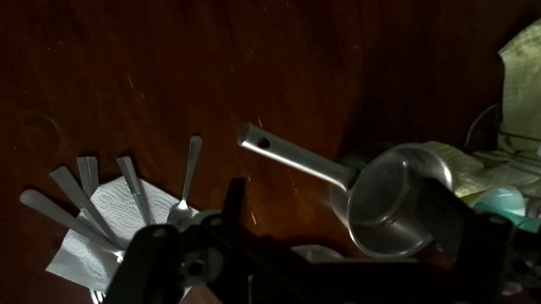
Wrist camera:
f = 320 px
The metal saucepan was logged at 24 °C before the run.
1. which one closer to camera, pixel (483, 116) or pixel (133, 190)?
pixel (133, 190)
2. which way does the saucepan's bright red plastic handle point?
The handle isn't red plastic, it's silver metal, and it points toward the upper left.
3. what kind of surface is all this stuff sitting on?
It's a dark reddish-brown surface that looks like a wooden tabletop.
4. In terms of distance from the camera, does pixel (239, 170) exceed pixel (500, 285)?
yes
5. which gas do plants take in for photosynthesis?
Carbon dioxide
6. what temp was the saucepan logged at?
24 °C
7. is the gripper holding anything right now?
I can't tell for sure, since the dark jaws overlap the pan's edge but nothing is clearly gripped between them.
